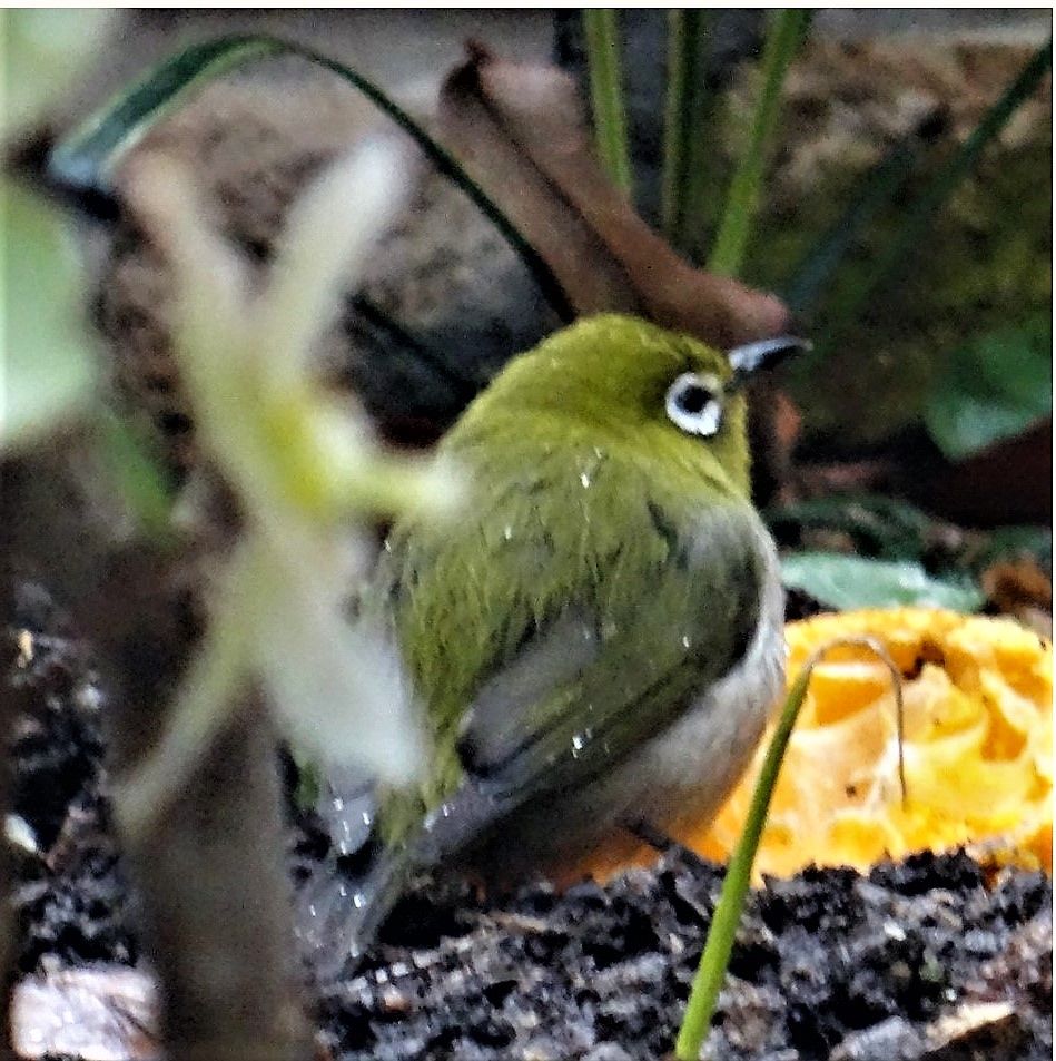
**Question:** Tell me how far into the scene the dead leaf on ground at [583, 205] sits, measured from the camera. (Unit: meters) A rough figure will do. Just the number.
**Answer:** 0.30

**Question:** Estimate the camera's range to the small green bird at [578, 613]. (Unit: meters) A rough figure will do. Just the number.
**Answer:** 0.29

**Question:** Tell me if the spot at pixel [621, 747] is beyond 0.4 m from the camera. True or false?
**Answer:** false

**Question:** depth from camera for the orange peel at [944, 748]
(Unit: meters) A rough figure will do. Just the number.
**Answer:** 0.32

**Question:** Distance between the small green bird at [578, 613] and the orange peel at [944, 748] please
(Unit: meters) A rough figure will do. Just the number.
**Answer:** 0.06

**Question:** the depth at the spot at pixel [1044, 393], in meters? A rough figure will do. Just the number.
**Answer:** 0.35

**Question:** Depth reading at the spot at pixel [973, 227], in meters? A rough figure will do. Just the number.
**Answer:** 0.36

